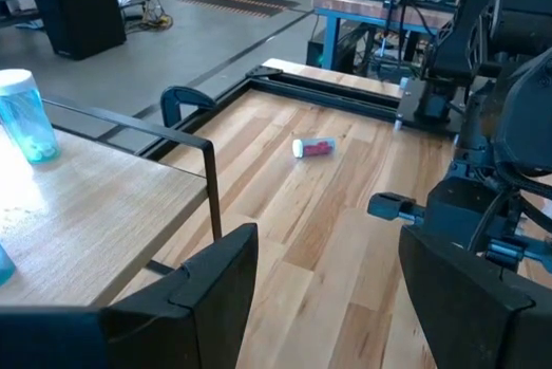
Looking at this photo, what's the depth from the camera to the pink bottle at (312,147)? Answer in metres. 0.529 meters.
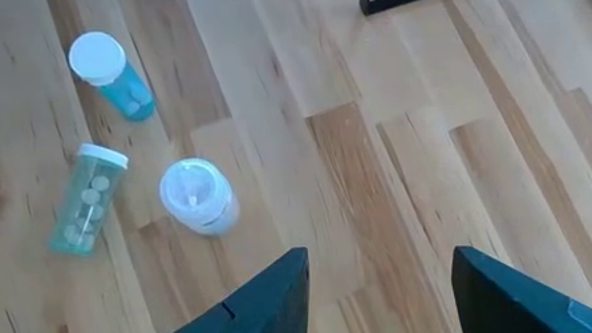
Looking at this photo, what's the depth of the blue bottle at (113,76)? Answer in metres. 0.226 meters.
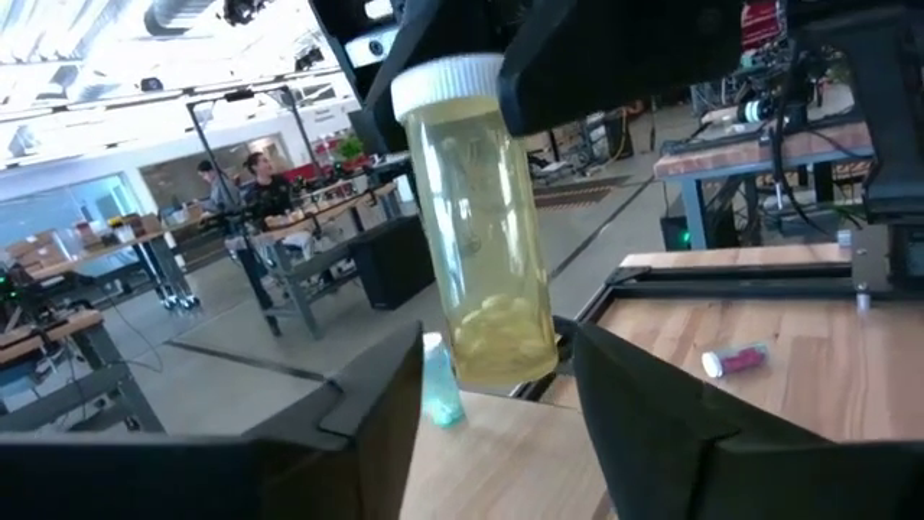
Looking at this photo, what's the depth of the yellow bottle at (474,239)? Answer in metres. 0.091 meters.
